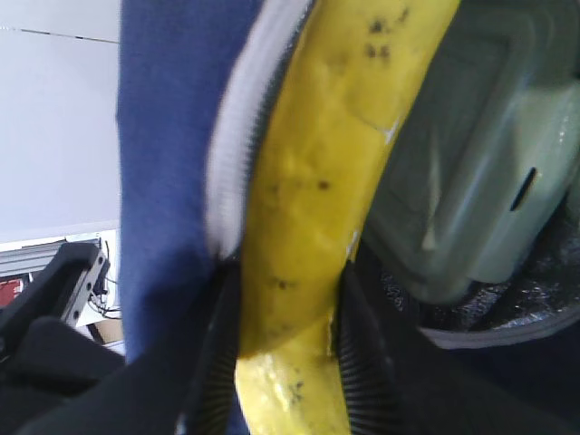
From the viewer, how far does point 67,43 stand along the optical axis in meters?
1.022

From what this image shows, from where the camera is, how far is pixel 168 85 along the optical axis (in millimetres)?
96

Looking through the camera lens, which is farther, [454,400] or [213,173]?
[213,173]

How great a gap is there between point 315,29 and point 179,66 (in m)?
0.030

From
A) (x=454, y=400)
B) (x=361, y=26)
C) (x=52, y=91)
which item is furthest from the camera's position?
(x=52, y=91)

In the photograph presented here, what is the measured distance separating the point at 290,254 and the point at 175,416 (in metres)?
0.051

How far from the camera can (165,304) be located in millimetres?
110

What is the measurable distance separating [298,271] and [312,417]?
4.0cm

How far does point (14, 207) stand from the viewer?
107.7cm

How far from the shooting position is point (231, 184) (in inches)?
4.15

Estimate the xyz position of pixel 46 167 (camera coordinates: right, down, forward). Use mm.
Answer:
(-592, -81, 1082)

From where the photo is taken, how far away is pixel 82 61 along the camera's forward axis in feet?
3.400

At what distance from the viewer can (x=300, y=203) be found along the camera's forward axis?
10.3 cm

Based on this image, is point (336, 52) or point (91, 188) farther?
point (91, 188)

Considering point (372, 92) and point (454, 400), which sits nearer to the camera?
point (454, 400)

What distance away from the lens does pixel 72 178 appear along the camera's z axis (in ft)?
3.626

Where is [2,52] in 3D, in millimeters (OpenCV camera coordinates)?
(-648, -333, 1000)

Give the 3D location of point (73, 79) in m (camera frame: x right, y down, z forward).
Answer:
(-0.508, -0.284, 1.045)

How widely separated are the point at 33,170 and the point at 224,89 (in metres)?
1.152

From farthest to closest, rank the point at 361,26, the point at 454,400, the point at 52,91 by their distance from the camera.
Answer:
1. the point at 52,91
2. the point at 361,26
3. the point at 454,400

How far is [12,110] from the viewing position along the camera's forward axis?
1.034 meters

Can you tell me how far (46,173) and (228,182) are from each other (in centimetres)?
114.0
